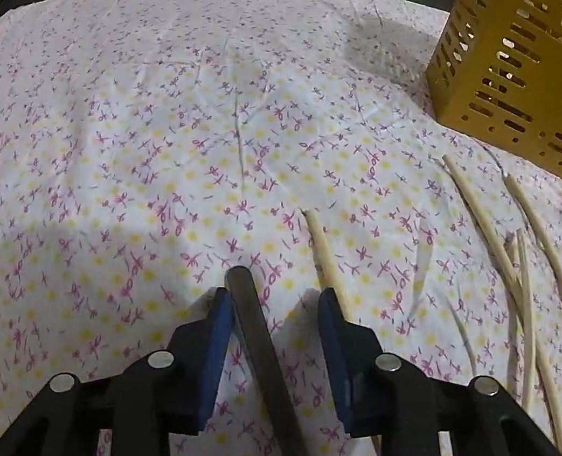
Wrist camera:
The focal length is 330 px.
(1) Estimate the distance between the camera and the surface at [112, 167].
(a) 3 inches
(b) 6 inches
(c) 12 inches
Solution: (b) 6 inches
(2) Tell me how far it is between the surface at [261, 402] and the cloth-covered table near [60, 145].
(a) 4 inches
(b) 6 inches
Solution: (b) 6 inches
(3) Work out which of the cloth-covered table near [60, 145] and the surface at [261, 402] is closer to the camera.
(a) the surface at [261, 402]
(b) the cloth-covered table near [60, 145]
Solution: (a) the surface at [261, 402]
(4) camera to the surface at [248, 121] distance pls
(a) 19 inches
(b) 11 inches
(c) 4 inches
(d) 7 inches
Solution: (d) 7 inches
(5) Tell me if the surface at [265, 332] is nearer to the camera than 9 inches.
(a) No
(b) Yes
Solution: (b) Yes
